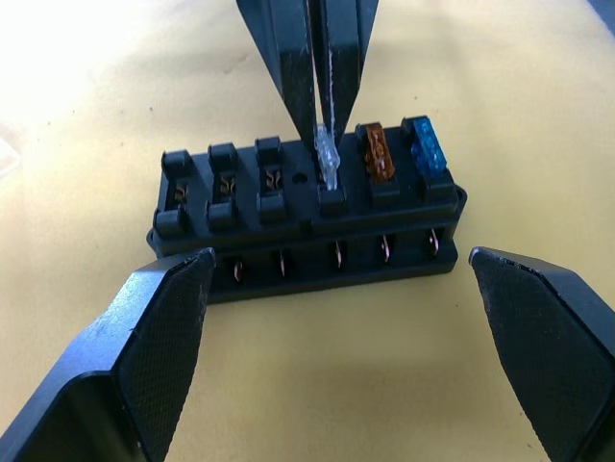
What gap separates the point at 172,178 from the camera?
0.412 feet

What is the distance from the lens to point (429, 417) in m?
0.100

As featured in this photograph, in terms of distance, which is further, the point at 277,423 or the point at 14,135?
the point at 14,135

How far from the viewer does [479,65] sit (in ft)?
0.595

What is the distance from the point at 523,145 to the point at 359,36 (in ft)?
0.322

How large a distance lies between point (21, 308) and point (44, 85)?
0.138m

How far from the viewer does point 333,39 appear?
88 mm

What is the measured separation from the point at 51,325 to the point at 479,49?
22.2 centimetres

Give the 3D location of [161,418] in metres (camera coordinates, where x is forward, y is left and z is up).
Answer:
(0.069, 0.026, -0.034)

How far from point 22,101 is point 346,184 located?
0.627 ft

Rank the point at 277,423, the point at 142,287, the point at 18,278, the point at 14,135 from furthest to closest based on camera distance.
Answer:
the point at 14,135, the point at 18,278, the point at 277,423, the point at 142,287

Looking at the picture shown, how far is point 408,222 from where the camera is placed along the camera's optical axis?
4.46 inches

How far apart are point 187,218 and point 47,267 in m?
0.068

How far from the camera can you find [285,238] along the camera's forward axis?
11.3cm

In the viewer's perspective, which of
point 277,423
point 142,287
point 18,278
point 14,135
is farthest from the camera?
point 14,135

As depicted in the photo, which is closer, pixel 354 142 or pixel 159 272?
pixel 159 272

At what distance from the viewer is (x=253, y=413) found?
0.107 meters

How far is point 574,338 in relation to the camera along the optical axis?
0.063 meters

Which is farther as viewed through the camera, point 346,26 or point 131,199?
point 131,199

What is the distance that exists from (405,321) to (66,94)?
20.4 cm

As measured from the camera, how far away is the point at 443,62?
7.27 inches

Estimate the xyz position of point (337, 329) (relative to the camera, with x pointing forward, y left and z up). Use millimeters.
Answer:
(120, -10, -31)

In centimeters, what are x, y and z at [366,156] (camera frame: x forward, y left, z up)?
(11.9, -1.9, 2.3)
